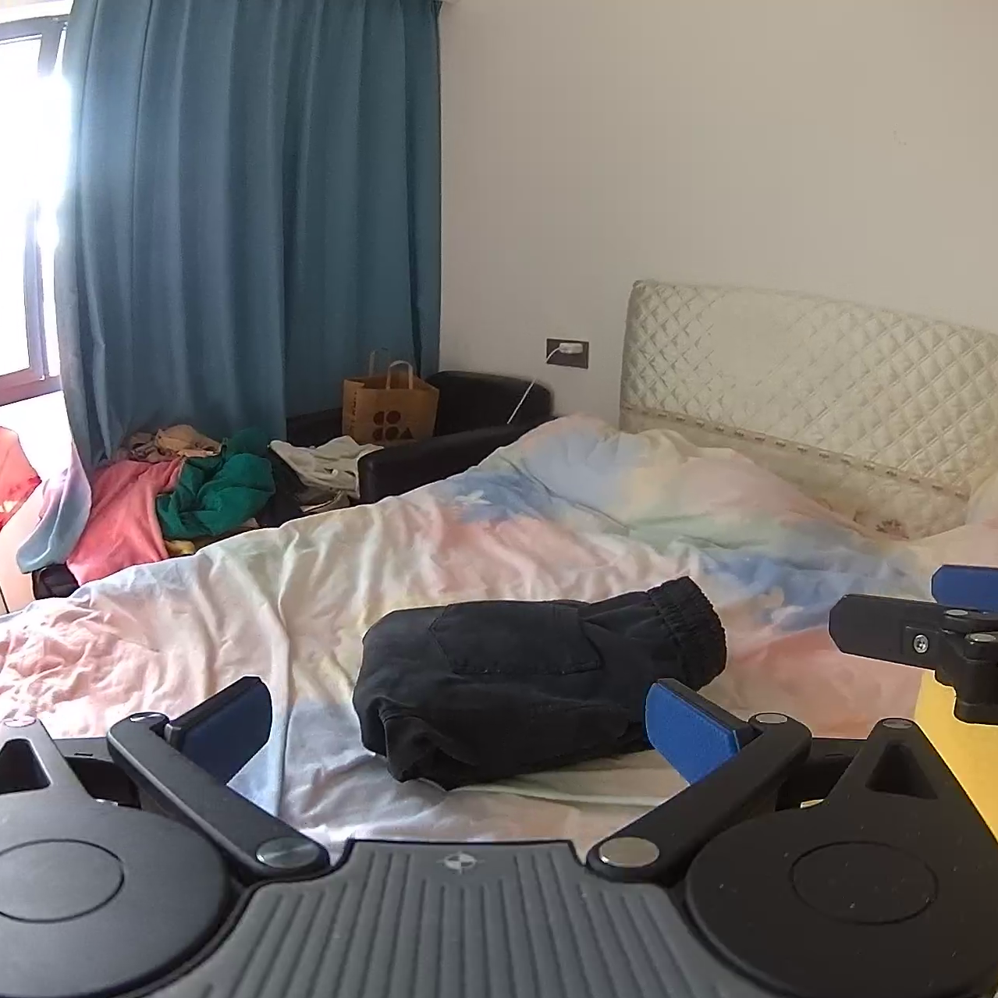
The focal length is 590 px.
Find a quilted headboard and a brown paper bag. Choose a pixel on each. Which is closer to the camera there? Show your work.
Quilted headboard: pixel (882, 413), depth: about 107.2 cm
Brown paper bag: pixel (392, 406), depth: about 193.7 cm
Depths: 107.2 < 193.7
Closer to the camera: quilted headboard
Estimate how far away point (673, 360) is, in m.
1.43
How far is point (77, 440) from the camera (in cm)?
136.6
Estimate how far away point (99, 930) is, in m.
0.04
